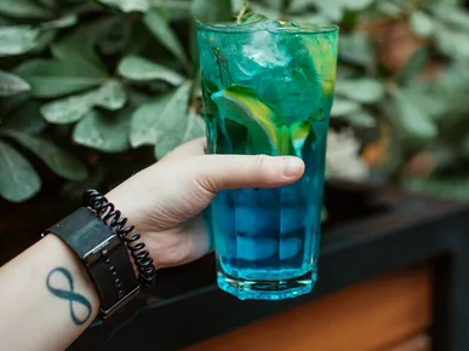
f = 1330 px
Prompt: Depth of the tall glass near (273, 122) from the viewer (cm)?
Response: 73.5cm

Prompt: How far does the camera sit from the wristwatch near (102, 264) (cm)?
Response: 72.5cm

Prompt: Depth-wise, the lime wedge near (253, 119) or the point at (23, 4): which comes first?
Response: the lime wedge near (253, 119)

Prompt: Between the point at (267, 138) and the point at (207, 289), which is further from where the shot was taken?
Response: the point at (207, 289)

